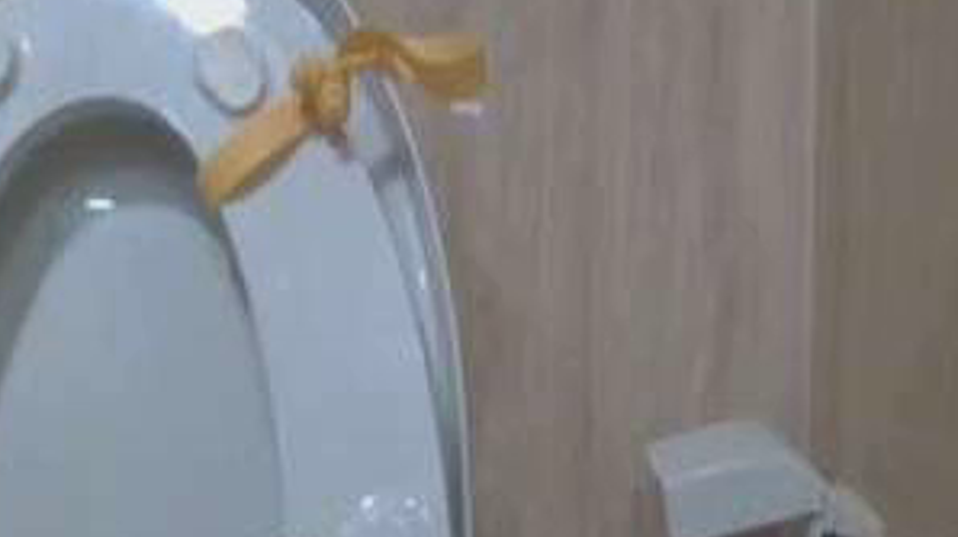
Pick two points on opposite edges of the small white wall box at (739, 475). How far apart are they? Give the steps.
Actual span ~ 10.1 cm
Edges: (663, 496), (803, 459)
Span in pixels = sqrt((803 - 663)**2 + (496 - 459)**2) = 145 px
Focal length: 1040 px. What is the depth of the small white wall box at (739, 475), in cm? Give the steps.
Distance = focal length * actual span / span in pixels = 1040 * 10.1 / 145 = 72.4 cm
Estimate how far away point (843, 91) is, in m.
0.778
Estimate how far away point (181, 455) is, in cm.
53.7
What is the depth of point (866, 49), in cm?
73.8
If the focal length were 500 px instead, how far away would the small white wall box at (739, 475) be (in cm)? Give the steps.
Distance = focal length * actual span / span in pixels = 500 * 10.1 / 145 = 34.8 cm
